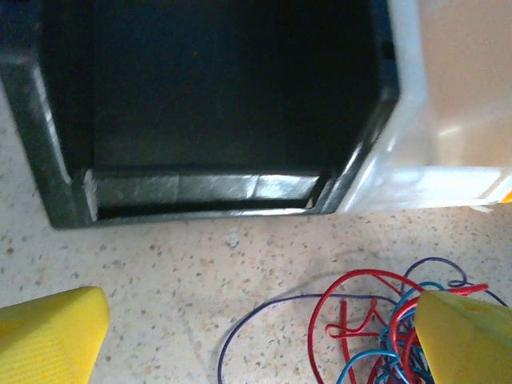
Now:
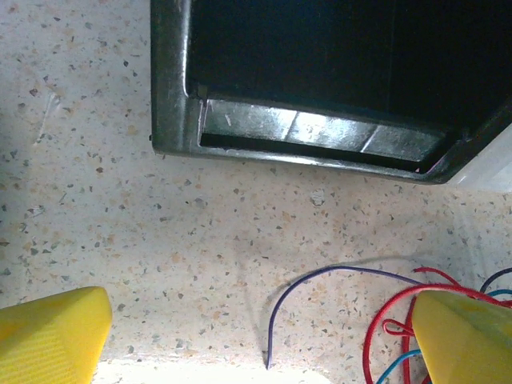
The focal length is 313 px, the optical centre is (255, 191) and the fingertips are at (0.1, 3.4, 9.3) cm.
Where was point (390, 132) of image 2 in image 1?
[271, 179]
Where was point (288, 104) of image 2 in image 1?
[169, 172]
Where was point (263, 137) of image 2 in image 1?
[157, 202]
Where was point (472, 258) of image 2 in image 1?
[385, 269]
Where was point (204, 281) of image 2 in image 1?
[131, 339]
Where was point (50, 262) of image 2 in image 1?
out of view
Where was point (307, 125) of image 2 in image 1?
[194, 186]
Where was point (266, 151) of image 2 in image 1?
[162, 214]
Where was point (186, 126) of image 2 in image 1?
[77, 206]
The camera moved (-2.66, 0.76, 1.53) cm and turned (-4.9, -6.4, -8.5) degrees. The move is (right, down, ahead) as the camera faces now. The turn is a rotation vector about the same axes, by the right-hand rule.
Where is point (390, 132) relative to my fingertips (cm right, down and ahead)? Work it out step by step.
Same point in image 1: (271, 179)
Lens distortion: small
Corrected for the turn = (271, 179) rotated by (4.9, 6.4, 8.5) degrees = (310, 157)
Parallax in x = 310 − 390 = -80 px
Pixels from centre = 310 − 255 = 55 px
Depth = (focal length × move right − pixels from centre × move ahead) / parallax = (313 × (-2.66) − 55 × 1.53) / (-80) = (-832.58 − 84.15) / (-80) = -916.73 / (-80) = 11.5 cm
Right of the camera = (x − centre x) × depth / focal length = (390 − 255) × 11.5 / 313 = 5.0 cm
Down from the camera = (y − centre y) × depth / focal length = (132 − 191) × 11.5 / 313 = -2.2 cm
From the fingertips = (right, down, depth) − fingertips = (5.0, -2.2, 11.5) − (0.1, 3.4, 9.3) = (4.9, -5.6, 2.2) cm
Between the fingers? no
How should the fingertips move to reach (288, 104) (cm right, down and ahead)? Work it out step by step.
Same point in image 1: (169, 172)
Lens distortion: small
Corrected for the turn = (169, 172) rotated by (4.9, 6.4, 8.5) degrees = (210, 136)
Parallax in x = 210 − 288 = -78 px
Pixels from centre = 210 − 255 = -45 px
Depth = (focal length × move right − pixels from centre × move ahead) / parallax = (313 × (-2.66) − (-45) × 1.53) / (-78) = (-832.58 − (-68.85)) / (-78) = -763.73 / (-78) = 9.8 cm
Right of the camera = (x − centre x) × depth / focal length = (288 − 255) × 9.8 / 313 = 1.0 cm
Down from the camera = (y − centre y) × depth / focal length = (104 − 191) × 9.8 / 313 = -2.7 cm
From the fingertips = (right, down, depth) − fingertips = (1.0, -2.7, 9.8) − (0.1, 3.4, 9.3) = (0.9, -6.1, 0.5) cm
Between the fingers? no
